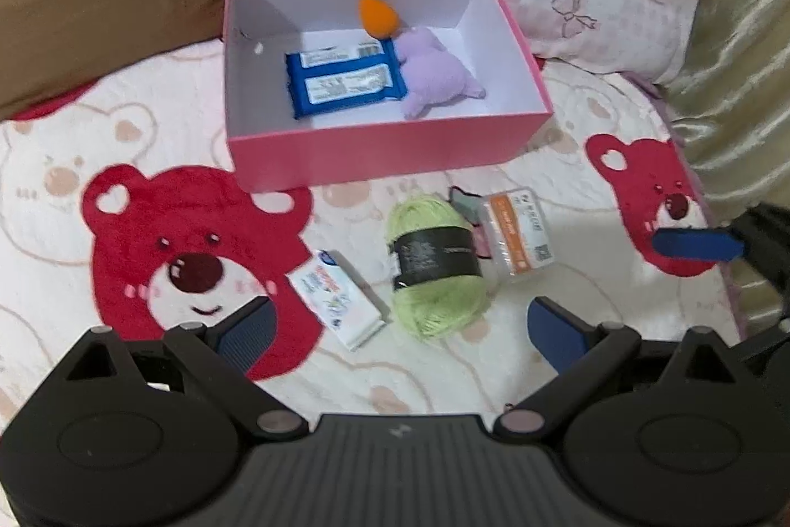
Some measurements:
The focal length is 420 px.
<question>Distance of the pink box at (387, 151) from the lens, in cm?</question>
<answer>35.6 cm</answer>
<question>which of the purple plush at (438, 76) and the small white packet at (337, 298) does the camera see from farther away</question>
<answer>the purple plush</answer>
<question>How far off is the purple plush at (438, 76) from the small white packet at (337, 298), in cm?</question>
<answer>25.1 cm</answer>
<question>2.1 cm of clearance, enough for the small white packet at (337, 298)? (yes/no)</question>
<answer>no</answer>
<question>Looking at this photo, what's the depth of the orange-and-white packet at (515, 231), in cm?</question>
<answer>38.5 cm</answer>
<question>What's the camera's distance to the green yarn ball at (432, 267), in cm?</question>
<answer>31.9 cm</answer>
